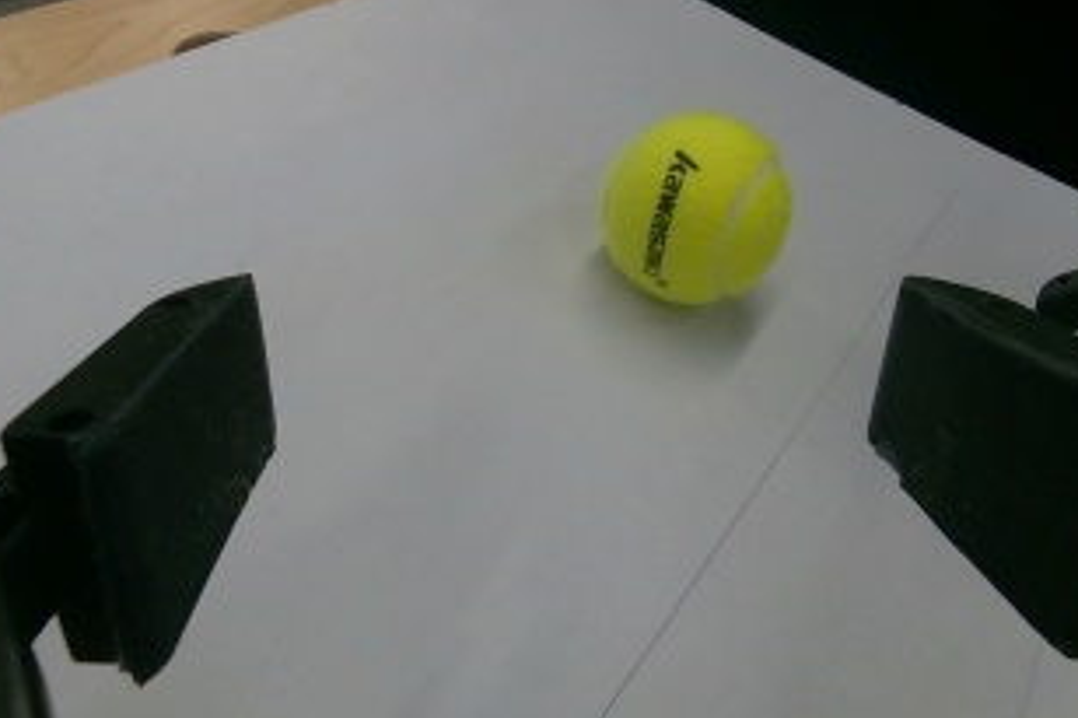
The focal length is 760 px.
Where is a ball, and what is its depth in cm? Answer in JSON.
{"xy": [698, 208], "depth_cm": 24.2}
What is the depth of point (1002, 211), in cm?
37.2
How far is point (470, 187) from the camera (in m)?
0.313
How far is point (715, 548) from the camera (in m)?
0.224
